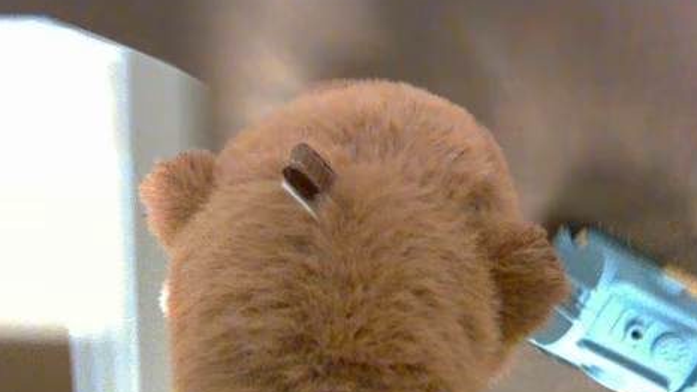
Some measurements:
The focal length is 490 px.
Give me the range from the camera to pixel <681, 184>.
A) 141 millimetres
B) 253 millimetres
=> B
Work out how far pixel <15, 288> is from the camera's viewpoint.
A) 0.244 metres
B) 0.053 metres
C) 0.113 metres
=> A
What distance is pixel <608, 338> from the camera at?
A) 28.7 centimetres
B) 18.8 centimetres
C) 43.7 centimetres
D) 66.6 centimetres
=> B
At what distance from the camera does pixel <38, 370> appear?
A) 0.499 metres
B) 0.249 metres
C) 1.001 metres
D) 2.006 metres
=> B
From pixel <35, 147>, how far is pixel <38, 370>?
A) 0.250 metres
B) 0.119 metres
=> B
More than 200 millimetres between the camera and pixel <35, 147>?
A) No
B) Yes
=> B
